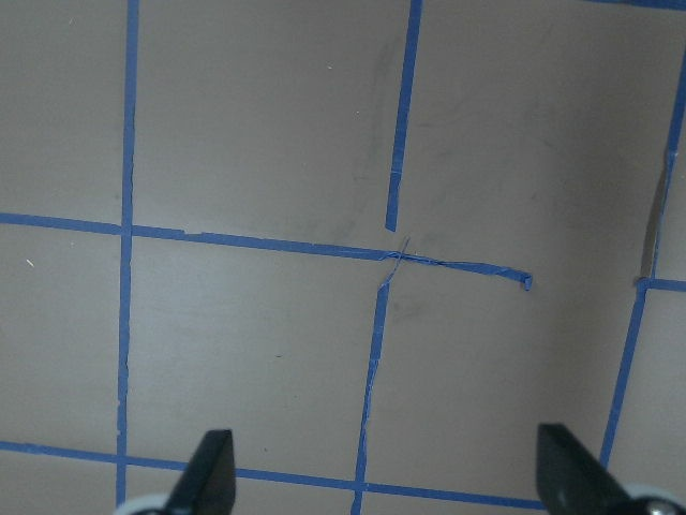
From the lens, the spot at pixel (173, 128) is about 17.7 in away.
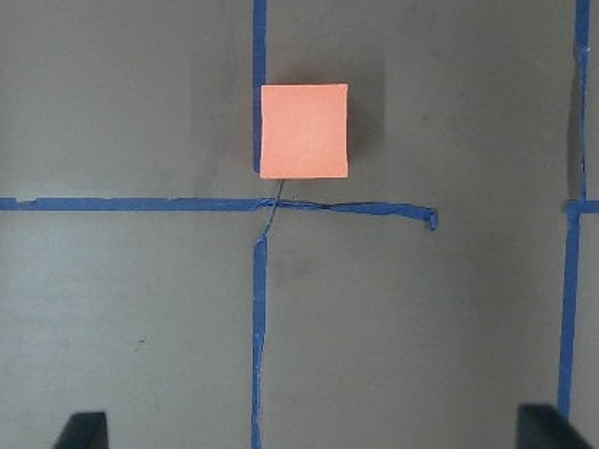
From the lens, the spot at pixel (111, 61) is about 19.5 in away.
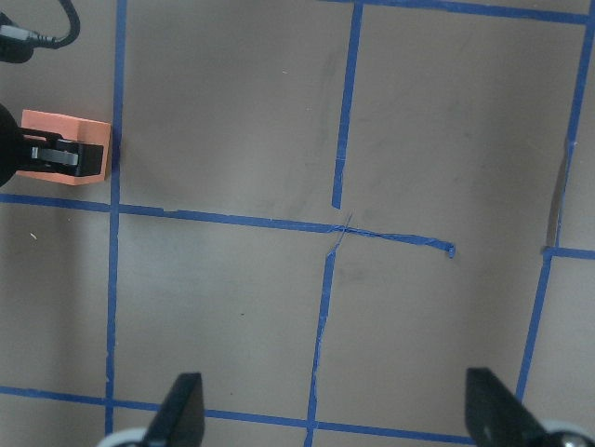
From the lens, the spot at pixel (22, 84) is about 18.2 in away.
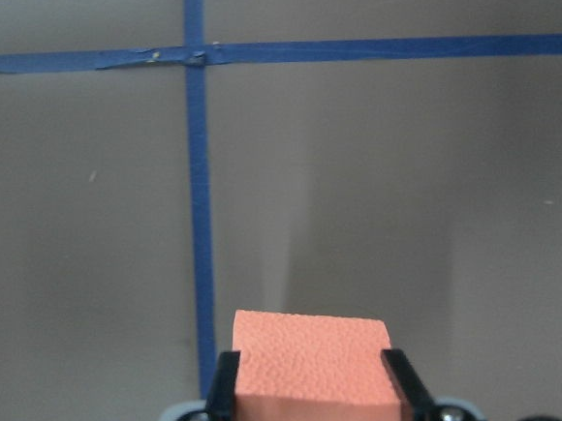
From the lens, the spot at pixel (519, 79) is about 8.8 in away.
